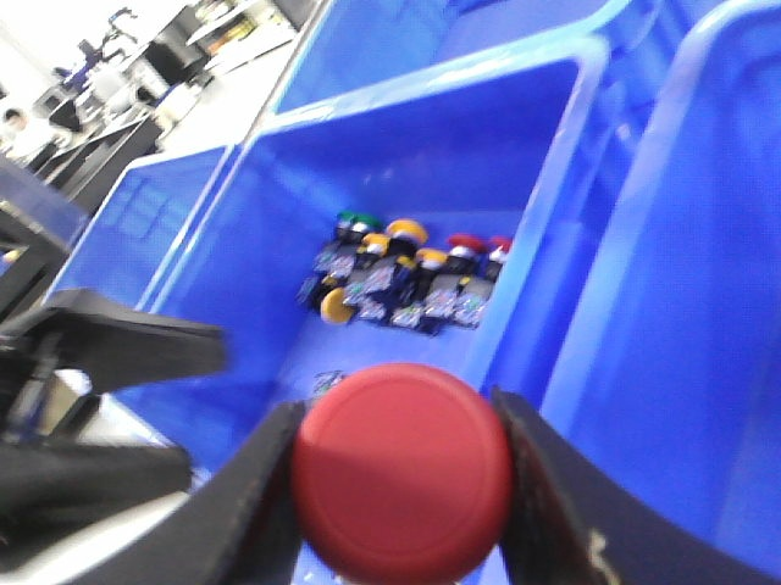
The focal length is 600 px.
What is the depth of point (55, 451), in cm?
20.3
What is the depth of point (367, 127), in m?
0.525
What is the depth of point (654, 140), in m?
0.281
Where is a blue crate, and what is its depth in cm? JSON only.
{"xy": [665, 386], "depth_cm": 27.8}
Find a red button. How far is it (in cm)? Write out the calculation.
Position in the image: (403, 463)
Edges: (293, 474), (510, 474)
Span in pixels = 510 − 293 = 217 px
True span ≈ 3.5 cm
Depth = focal length × true span ÷ span in pixels = 600 × 3.5 ÷ 217 = 9.7 cm
